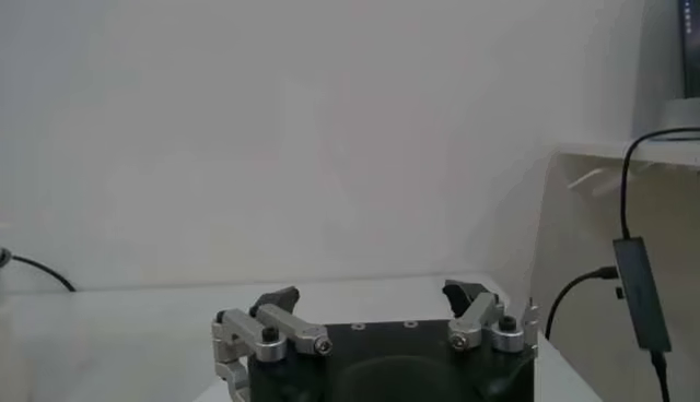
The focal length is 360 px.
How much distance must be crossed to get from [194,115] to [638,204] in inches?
25.82

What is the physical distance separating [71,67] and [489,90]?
0.65m

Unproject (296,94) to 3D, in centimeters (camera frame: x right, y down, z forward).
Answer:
(-8.7, -17.6, 55.8)

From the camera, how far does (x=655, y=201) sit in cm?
45.8

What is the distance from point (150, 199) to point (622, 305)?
31.88 inches

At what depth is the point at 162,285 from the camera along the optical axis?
0.63 meters

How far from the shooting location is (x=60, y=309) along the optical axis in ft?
1.84

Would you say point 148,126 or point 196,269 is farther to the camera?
point 196,269

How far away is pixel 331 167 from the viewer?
0.58 meters

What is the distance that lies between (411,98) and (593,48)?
28.4cm

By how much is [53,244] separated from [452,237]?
0.68m

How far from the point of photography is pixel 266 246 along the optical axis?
616mm

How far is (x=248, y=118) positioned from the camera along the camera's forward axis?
56.7cm

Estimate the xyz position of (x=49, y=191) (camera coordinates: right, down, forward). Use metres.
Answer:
(-0.503, -0.027, 0.591)

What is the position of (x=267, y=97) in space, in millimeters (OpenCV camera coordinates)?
(-134, -171, 559)

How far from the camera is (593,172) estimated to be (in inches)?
20.75

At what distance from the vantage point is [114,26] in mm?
536

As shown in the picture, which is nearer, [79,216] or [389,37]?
[389,37]

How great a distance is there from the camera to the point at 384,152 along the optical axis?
0.58m

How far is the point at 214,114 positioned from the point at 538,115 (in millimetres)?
509

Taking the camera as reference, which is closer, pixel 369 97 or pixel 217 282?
pixel 369 97
